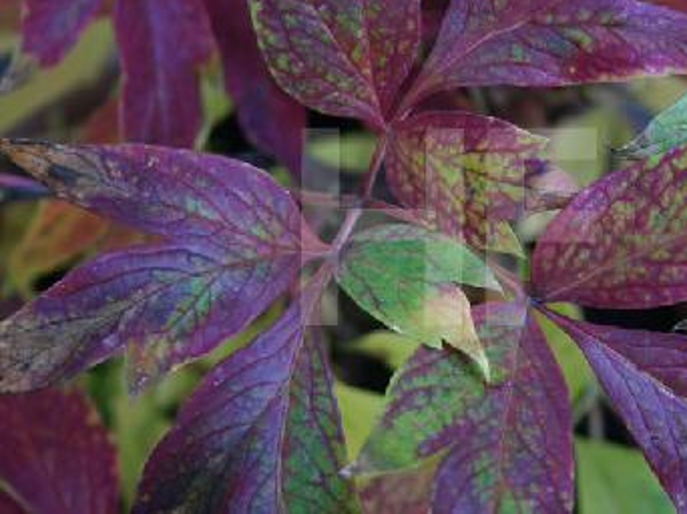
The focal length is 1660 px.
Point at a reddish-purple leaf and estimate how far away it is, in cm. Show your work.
Pixel: (465, 173)
Edge pixels: (392, 137), (525, 205)
Size in the image = √((525 - 392)² + (205 - 137)²) = 149 px
True size ≈ 3.3 cm
Depth = focal length · true size / size in the image = 1660 · 3.3 / 149 = 36.8 cm
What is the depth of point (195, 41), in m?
0.48
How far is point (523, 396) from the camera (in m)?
0.36
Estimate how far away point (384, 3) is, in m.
0.37
